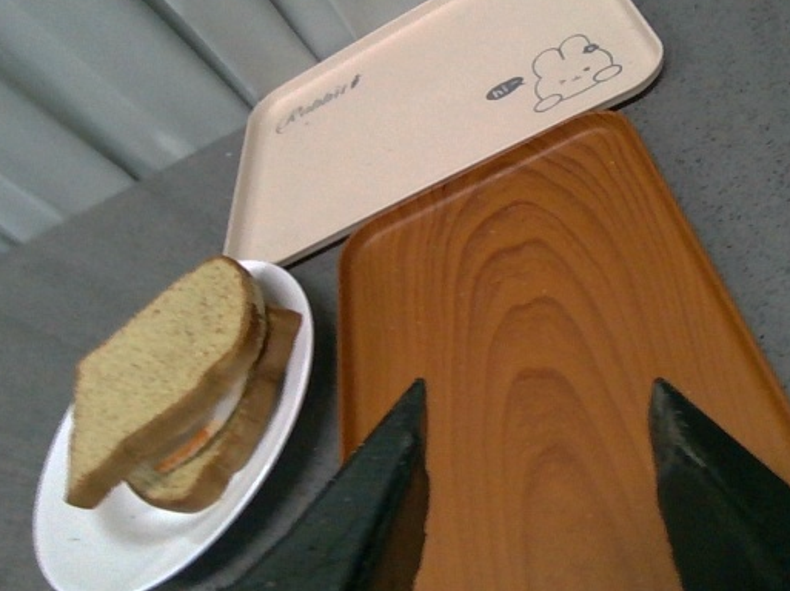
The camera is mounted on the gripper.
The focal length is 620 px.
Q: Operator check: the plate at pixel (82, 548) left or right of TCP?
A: left
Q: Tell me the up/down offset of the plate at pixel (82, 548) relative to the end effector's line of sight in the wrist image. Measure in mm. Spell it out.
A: two hundred sixty-seven millimetres down
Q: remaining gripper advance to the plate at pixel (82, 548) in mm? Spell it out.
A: one hundred fifty-one millimetres
